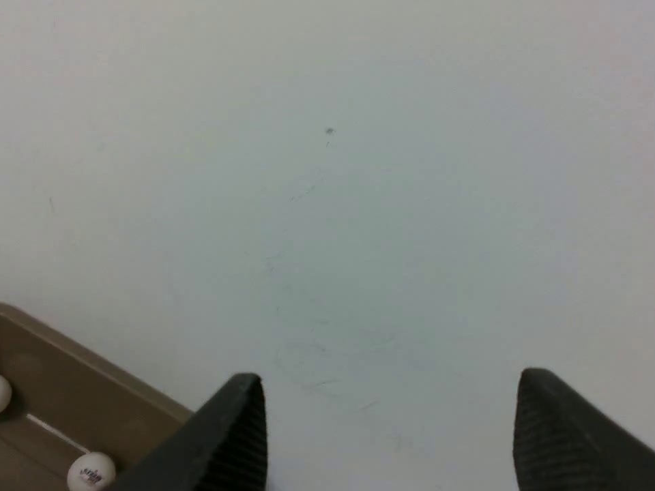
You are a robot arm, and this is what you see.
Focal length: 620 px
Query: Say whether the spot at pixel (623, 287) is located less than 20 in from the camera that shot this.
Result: Yes
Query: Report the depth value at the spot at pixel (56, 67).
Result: About 18.6 in
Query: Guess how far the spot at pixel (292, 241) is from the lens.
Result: About 18.0 in
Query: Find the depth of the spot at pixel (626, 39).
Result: About 12.2 in
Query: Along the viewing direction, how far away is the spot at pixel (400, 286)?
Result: About 17.2 in
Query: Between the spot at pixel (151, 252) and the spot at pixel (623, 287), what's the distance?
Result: About 14.1 in
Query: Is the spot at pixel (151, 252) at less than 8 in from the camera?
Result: No
